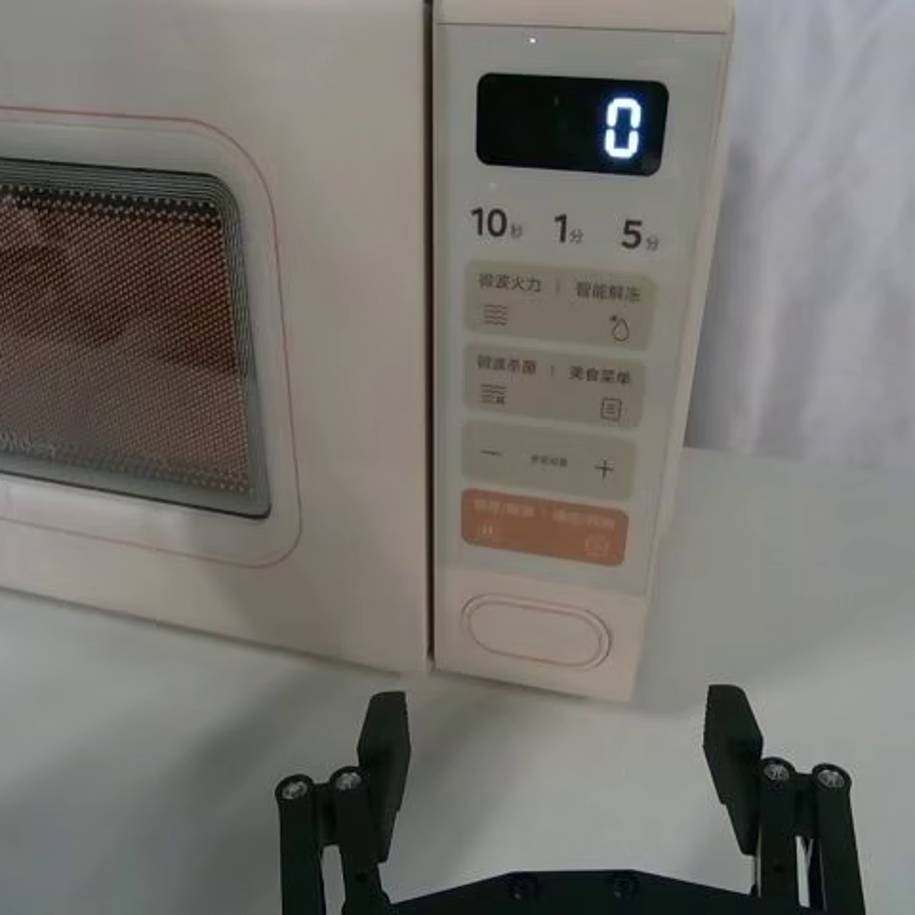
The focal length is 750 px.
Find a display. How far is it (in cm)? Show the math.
Position in the image: (536, 122)
Edge pixels: (476, 119), (665, 129)
Apparent size = √((665 - 476)² + (129 - 119)²) = 189 px
Actual size ≈ 5.2 cm
Depth = focal length × actual size / apparent size = 750 × 5.2 / 189 = 20.6 cm
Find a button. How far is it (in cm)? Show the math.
Position in the image: (528, 630)
Edge pixels: (464, 618), (609, 644)
Apparent size = √((609 - 464)² + (644 - 618)²) = 147 px
Actual size ≈ 5.6 cm
Depth = focal length × actual size / apparent size = 750 × 5.6 / 147 = 28.6 cm
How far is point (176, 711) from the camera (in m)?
0.291
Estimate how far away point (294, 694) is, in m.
0.304
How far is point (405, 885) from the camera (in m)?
0.236
